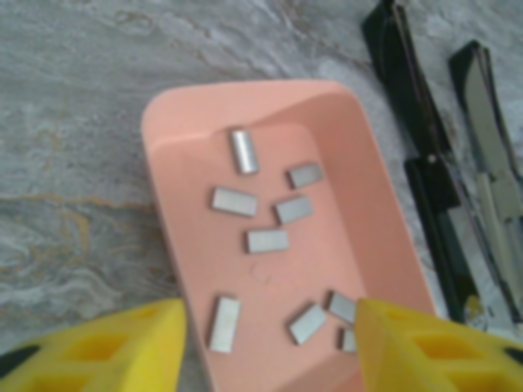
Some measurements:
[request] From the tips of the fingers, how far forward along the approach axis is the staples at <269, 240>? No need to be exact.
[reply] ~9cm
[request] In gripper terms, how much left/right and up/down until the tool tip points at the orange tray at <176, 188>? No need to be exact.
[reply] left 5cm and up 0cm
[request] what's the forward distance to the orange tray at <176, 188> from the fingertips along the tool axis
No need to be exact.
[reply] ~9cm
